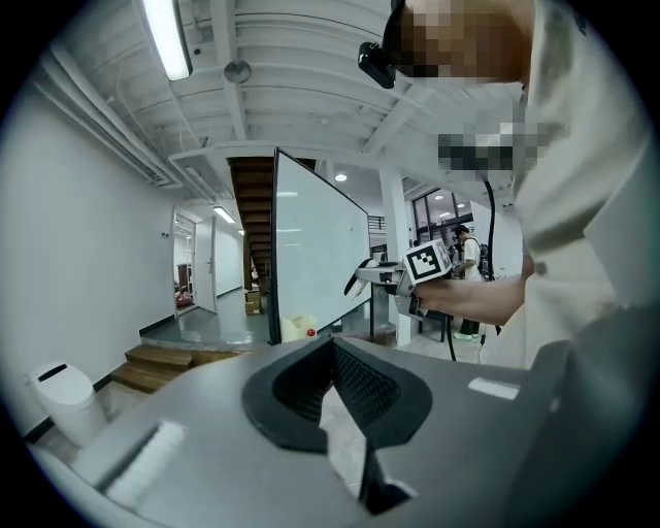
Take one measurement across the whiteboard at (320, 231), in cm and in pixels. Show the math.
Physical span ≈ 87.9 cm
Opposite edges: (318, 176), (325, 326)
Span in the image = √((325 − 318)² + (326 − 176)²) = 150 px
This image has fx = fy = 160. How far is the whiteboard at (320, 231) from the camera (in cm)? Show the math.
Distance = focal length × physical span ÷ span in the image = 160 × 87.9 ÷ 150 = 93.8 cm
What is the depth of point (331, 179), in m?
2.04
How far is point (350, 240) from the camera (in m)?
1.19
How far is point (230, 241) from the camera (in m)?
4.00
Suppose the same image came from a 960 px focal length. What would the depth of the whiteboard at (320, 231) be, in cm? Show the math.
Distance = focal length × physical span ÷ span in the image = 960 × 87.9 ÷ 150 = 562.6 cm
